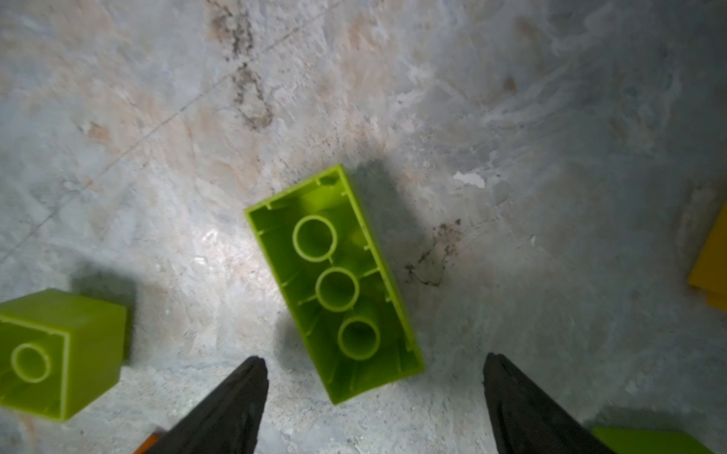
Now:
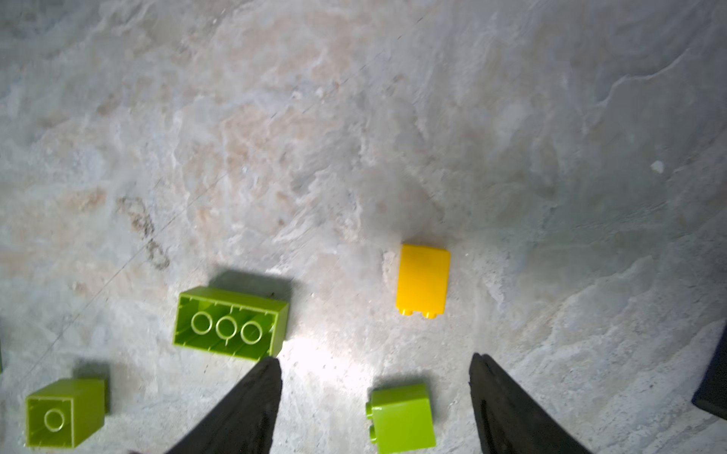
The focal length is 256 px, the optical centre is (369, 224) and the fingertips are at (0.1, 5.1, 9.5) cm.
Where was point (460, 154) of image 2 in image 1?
out of view
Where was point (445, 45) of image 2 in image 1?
out of view
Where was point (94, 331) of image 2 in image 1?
[115, 218]
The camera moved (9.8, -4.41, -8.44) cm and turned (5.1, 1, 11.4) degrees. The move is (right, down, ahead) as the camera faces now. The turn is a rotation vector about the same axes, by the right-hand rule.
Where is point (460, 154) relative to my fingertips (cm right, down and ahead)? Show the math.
Match in image 1: out of view, so can't triangulate
Estimated depth ≈ 17.3 cm
Right of the camera ≈ 6.1 cm
Down from the camera ≈ -4.4 cm
From the fingertips = (right, down, depth) - fingertips = (6.1, -4.4, 17.3) - (0.1, 5.1, 9.5) = (6.0, -9.5, 7.8) cm
If I closed now, would that point be between the fingertips? no
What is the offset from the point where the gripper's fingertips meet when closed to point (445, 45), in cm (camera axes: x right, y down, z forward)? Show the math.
Match in image 1: out of view, so can't triangulate
Estimated depth ≈ 16.9 cm
Right of the camera ≈ 5.0 cm
Down from the camera ≈ -11.0 cm
From the fingertips = (right, down, depth) - fingertips = (5.0, -11.0, 16.9) - (0.1, 5.1, 9.5) = (4.9, -16.1, 7.4) cm
If I closed now, would that point be between the fingertips? no
